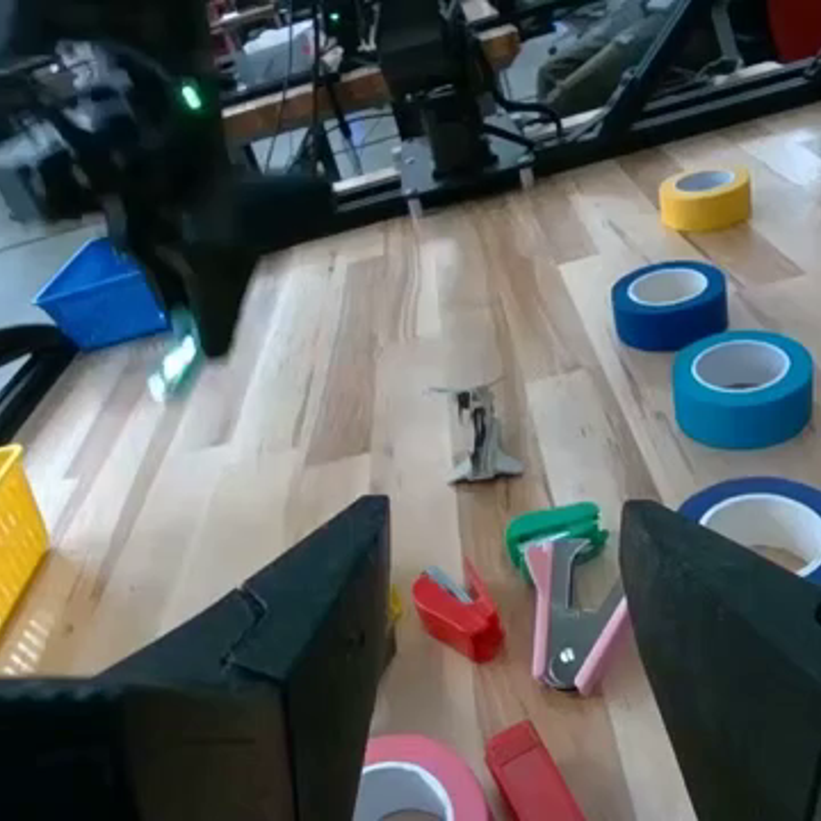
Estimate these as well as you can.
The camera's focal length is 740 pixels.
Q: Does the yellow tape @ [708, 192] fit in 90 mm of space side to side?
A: yes
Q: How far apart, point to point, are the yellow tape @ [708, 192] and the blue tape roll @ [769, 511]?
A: 311 mm
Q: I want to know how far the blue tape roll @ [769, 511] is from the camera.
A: 266 mm
